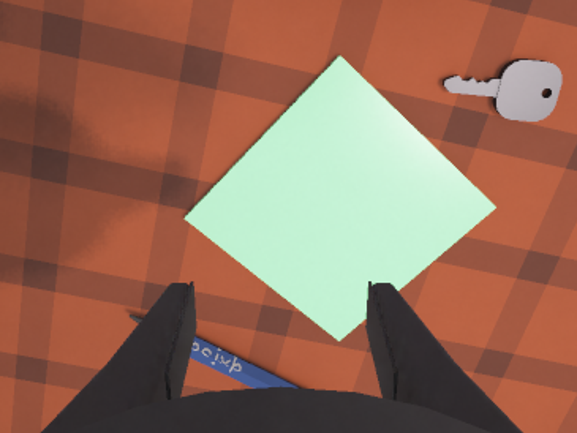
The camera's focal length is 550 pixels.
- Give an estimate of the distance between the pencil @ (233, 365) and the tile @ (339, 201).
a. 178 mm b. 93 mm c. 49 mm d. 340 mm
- b.
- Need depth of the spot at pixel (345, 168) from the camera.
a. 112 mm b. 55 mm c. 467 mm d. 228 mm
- d.
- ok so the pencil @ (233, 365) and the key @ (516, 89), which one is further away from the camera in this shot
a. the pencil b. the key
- a.
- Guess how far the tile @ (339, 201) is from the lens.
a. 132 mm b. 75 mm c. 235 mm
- c.
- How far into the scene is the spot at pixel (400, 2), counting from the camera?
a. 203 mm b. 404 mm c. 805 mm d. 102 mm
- a.
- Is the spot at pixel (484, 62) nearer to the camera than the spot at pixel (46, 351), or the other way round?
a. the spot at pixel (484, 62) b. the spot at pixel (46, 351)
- a.
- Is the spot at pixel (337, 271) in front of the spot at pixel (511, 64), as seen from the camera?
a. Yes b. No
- b.
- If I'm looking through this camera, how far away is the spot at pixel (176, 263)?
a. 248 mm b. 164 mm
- a.
